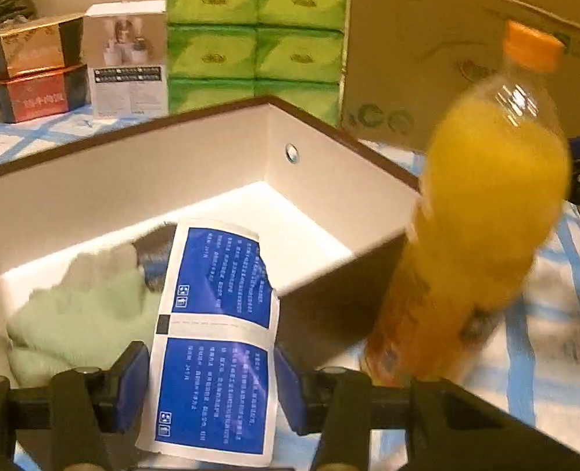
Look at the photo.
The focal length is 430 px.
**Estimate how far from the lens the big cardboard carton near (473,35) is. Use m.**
0.521 m

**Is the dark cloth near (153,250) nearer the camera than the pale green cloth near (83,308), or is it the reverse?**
The pale green cloth

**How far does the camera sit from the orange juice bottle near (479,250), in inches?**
8.5 in

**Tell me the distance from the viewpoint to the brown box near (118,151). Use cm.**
37.7 cm

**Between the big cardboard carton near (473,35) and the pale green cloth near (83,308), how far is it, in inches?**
22.8 in

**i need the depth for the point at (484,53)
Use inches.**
20.9 in

